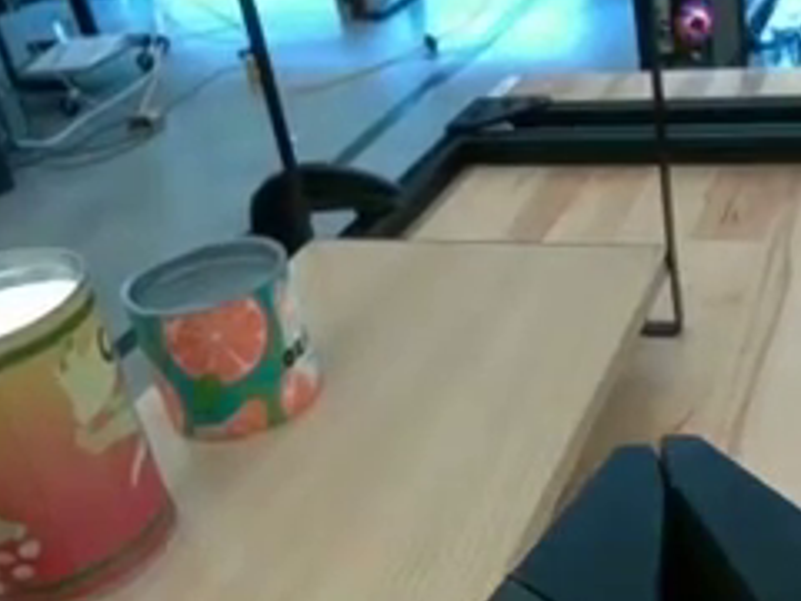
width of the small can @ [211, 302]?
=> Probably around 0.059 m.
